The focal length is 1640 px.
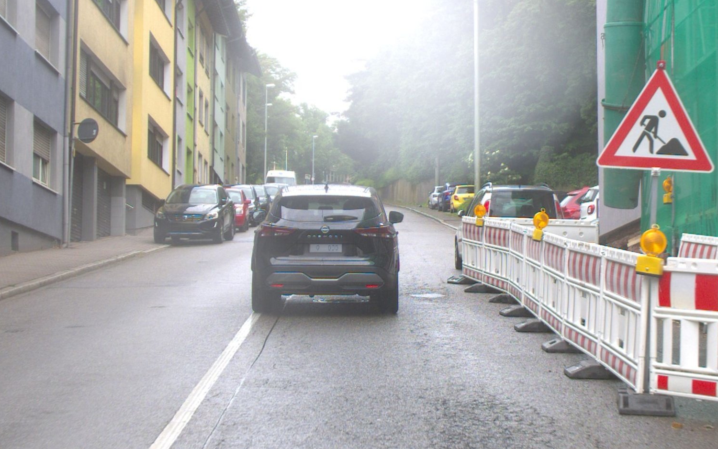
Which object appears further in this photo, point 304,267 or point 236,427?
point 304,267

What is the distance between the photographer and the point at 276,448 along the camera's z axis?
10.00m

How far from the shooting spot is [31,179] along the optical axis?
33611 millimetres

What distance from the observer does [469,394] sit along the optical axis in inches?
482

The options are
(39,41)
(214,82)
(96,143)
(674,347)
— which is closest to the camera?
(674,347)

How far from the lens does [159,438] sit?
10.3m

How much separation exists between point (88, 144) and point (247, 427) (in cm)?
3228

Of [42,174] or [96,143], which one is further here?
[96,143]

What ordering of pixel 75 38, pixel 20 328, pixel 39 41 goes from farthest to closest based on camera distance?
pixel 75 38 > pixel 39 41 > pixel 20 328

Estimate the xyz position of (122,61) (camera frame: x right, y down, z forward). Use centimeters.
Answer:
(-659, -450, 4562)

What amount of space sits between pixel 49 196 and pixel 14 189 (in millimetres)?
3672

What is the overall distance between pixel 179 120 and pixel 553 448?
49.3 meters

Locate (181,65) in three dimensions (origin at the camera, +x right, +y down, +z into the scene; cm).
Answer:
(-658, -585, 6050)

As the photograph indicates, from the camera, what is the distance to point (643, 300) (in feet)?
39.9

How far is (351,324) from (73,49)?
70.9 feet

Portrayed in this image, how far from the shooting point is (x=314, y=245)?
1902 cm

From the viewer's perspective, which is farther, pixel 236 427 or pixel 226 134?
pixel 226 134

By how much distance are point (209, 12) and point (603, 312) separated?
185 ft

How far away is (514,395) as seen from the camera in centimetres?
1197

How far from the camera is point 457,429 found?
430 inches

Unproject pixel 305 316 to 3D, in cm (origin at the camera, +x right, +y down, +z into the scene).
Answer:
(-64, 109, 1950)

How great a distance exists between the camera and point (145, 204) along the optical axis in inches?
2070

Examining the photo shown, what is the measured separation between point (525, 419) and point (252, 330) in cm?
677
